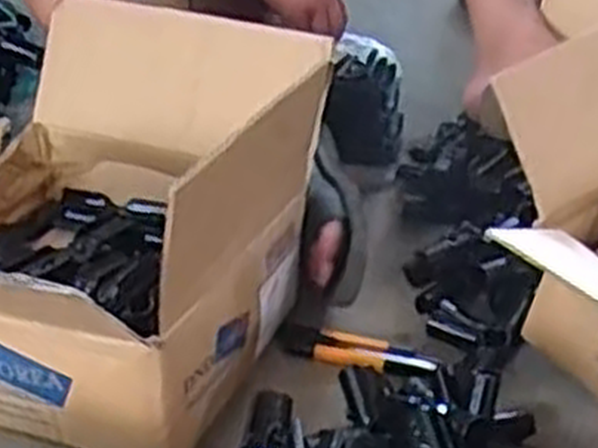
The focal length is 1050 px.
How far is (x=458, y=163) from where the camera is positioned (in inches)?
46.85

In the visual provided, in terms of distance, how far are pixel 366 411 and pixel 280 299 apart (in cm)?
16.0

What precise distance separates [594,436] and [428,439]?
9.09 inches

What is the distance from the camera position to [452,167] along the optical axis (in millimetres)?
1189

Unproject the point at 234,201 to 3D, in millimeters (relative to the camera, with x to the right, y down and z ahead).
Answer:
(-51, -17, 831)

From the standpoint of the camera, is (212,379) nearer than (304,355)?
Yes

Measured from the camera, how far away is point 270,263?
94.7cm

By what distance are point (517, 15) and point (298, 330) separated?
1.547 ft

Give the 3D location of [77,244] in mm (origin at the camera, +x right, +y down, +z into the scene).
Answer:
(-214, 20, 1016)

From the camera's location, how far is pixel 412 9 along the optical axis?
158.3cm

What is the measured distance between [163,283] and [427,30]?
916 mm

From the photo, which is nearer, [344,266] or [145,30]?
[344,266]

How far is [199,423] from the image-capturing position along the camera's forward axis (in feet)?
2.873

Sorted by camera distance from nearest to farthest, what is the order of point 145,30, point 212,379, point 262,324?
point 212,379
point 262,324
point 145,30

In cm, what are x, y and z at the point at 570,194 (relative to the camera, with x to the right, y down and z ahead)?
(24.7, -2.7, 95.4)

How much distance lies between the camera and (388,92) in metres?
1.248

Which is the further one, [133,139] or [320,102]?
[133,139]

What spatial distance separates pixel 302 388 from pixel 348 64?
44.2 cm

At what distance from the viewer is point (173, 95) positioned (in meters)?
1.099

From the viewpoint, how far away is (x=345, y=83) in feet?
4.091

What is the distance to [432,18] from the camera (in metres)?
1.585

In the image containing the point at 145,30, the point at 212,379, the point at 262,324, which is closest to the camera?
the point at 212,379

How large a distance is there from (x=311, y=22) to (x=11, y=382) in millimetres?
623
